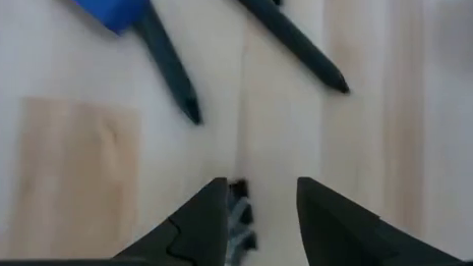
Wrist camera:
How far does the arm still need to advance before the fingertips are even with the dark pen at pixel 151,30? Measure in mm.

49 mm

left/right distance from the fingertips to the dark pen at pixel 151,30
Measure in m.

Left by 0.045 m

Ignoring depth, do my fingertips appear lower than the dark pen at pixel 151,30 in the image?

Yes

